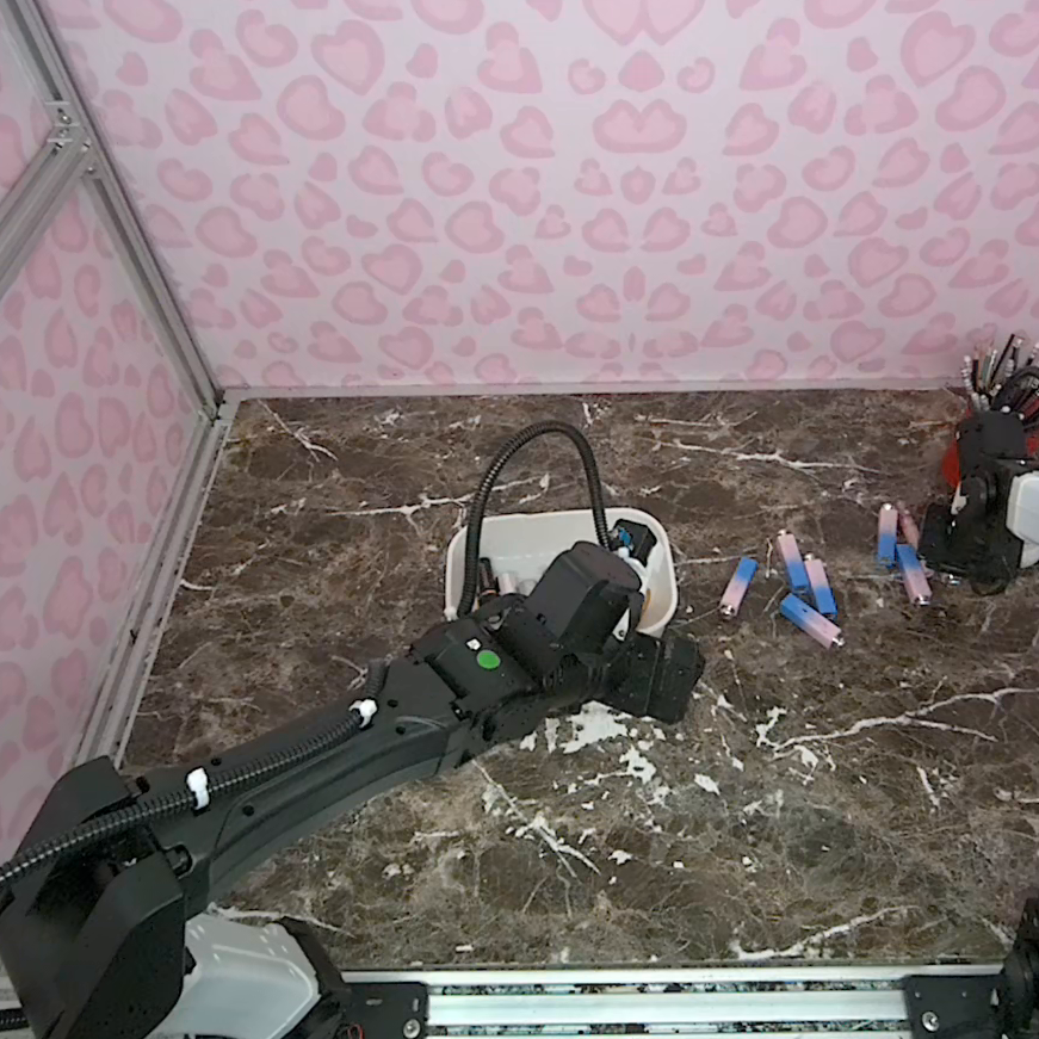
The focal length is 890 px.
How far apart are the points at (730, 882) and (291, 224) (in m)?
0.87
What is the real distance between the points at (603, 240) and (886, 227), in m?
0.35
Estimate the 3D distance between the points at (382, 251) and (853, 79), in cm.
58.0
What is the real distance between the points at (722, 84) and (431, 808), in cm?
80.6
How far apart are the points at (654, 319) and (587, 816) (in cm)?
63.1
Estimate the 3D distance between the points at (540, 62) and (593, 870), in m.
0.81
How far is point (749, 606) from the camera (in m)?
1.02
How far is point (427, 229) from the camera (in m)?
1.09
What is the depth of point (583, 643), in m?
0.62
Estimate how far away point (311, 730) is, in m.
0.51
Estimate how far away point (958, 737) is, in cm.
92.1
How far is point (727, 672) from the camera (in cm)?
96.7
